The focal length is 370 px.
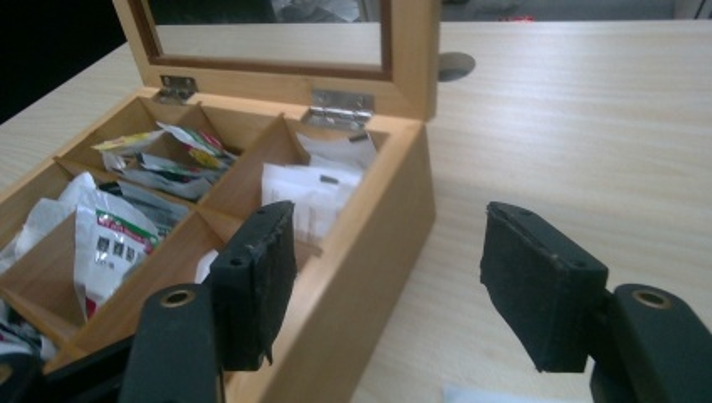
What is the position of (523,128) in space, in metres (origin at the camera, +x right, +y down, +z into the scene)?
(0.121, -0.053, 0.262)

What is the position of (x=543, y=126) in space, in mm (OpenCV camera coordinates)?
(133, -53, 258)

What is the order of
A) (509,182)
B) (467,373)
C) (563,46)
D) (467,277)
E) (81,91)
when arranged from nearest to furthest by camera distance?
(467,373) → (467,277) → (509,182) → (563,46) → (81,91)

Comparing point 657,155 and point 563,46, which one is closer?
point 657,155

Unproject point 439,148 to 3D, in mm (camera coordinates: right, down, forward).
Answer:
(61, -39, 268)

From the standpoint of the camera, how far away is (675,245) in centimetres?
18.4

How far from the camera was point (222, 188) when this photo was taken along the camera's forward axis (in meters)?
0.17

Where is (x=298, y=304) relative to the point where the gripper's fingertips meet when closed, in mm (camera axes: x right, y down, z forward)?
(-28, 29, 12)

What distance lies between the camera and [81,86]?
0.52 m

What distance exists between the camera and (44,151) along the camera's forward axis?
0.41 metres

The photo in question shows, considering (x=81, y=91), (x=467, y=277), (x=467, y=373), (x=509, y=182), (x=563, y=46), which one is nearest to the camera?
(x=467, y=373)

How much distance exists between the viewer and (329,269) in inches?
5.13

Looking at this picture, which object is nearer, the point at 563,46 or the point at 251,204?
the point at 251,204

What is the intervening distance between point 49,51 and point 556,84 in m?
1.04

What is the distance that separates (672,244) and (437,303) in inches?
4.83

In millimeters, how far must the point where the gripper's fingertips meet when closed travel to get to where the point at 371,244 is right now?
40

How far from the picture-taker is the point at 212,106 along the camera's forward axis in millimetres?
227

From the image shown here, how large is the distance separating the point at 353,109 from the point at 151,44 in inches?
6.57

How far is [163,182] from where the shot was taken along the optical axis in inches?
7.22

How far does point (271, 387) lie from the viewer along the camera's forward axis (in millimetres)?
112

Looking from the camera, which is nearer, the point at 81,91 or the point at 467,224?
the point at 467,224

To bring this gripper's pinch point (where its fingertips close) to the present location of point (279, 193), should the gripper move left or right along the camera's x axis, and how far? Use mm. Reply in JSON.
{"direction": "left", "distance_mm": 48}

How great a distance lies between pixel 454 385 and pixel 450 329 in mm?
26

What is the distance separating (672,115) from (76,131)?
57.2 centimetres

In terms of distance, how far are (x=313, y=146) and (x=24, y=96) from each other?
0.94 metres

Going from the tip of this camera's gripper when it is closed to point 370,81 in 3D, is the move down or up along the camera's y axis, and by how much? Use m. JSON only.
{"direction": "up", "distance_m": 0.065}

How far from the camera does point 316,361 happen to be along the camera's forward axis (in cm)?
13.5
